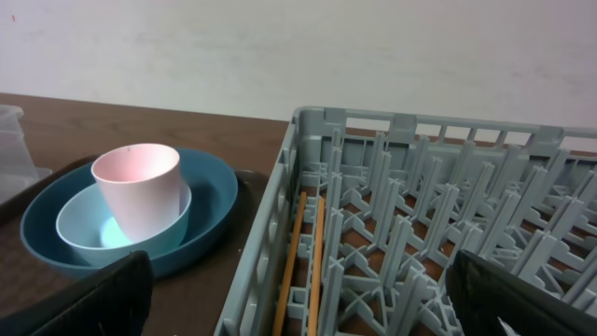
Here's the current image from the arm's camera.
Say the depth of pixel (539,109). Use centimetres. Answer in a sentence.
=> It's about 53.4 cm away.
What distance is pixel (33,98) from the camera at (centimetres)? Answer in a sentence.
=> It's about 68.3 cm away.
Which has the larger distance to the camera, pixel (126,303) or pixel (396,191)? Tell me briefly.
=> Looks like pixel (396,191).
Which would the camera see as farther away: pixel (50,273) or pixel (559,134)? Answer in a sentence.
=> Pixel (559,134) is the more distant one.
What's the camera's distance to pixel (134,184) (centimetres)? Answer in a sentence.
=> Its depth is about 25.9 cm.
